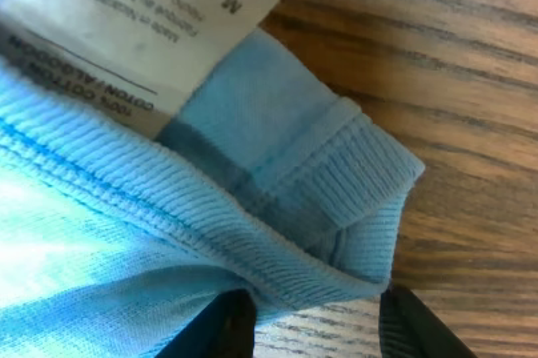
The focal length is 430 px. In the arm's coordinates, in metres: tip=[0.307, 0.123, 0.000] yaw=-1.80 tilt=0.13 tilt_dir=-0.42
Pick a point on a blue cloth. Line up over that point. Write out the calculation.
Blue cloth: at (77, 229)
Where the gripper would land: (314, 298)
Offset right in the picture ≈ -0.051 m
Offset up in the picture ≈ 0.017 m
Picture right, in the arm's axes = (cos(yaw), sin(yaw)) = (cos(-1.80), sin(-1.80)) = (-0.227, -0.974)
Picture up, in the arm's axes = (-sin(yaw), cos(yaw)) = (0.974, -0.227)
Move = offset right · picture right + offset up · picture up = -0.051 · (-0.227, -0.974) + 0.017 · (0.974, -0.227) = (0.028, 0.046) m
Goal = tip + move = (0.307, 0.123) + (0.028, 0.046) = (0.335, 0.169) m
Distance to move = √(0.028² + 0.046²) = 0.054 m
Already lined up (within 0.02 m)? 0.054 ≥ 0.02, so no
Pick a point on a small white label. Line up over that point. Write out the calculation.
Small white label: at (128, 36)
Where the gripper would land: (314, 298)
Offset right in the picture ≈ -0.035 m
Offset up in the picture ≈ 0.058 m
Picture right, in the arm's axes = (cos(yaw), sin(yaw)) = (cos(-1.80), sin(-1.80)) = (-0.227, -0.974)
Picture up, in the arm's axes = (-sin(yaw), cos(yaw)) = (0.974, -0.227)
Move = offset right · picture right + offset up · picture up = -0.035 · (-0.227, -0.974) + 0.058 · (0.974, -0.227) = (0.064, 0.021) m
Goal = tip + move = (0.307, 0.123) + (0.064, 0.021) = (0.371, 0.144) m
Distance to move = √(0.064² + 0.021²) = 0.067 m
Already lined up (within 0.02 m)? 0.067 ≥ 0.02, so no
